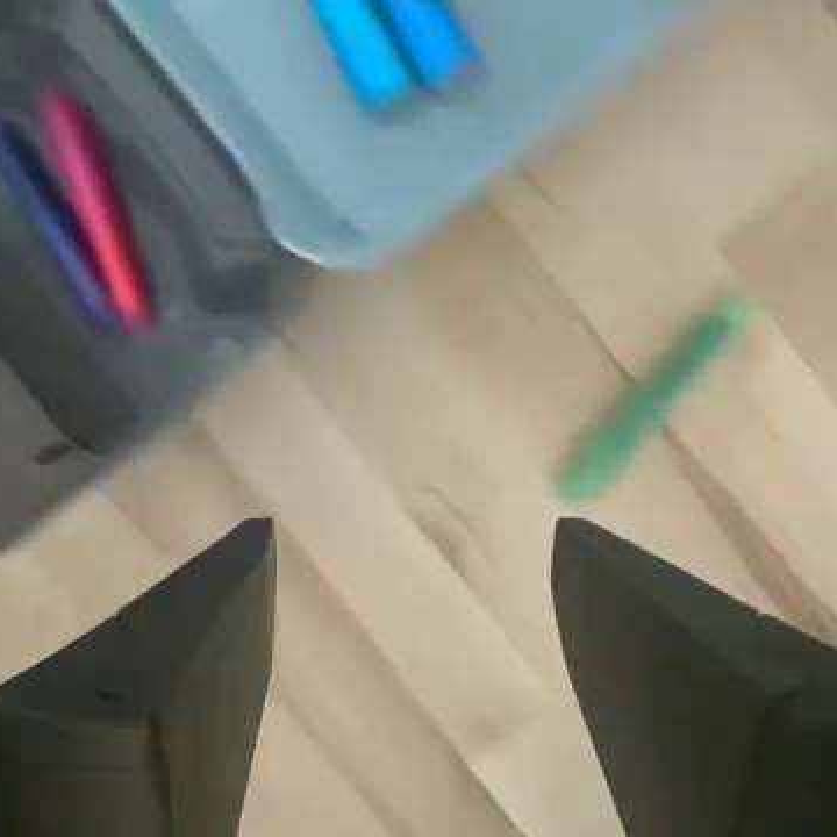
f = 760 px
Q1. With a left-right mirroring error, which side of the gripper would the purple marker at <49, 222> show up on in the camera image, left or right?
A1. right

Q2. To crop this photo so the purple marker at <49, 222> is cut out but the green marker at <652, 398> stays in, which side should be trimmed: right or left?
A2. left

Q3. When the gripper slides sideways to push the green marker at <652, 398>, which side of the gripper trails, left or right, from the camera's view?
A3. left

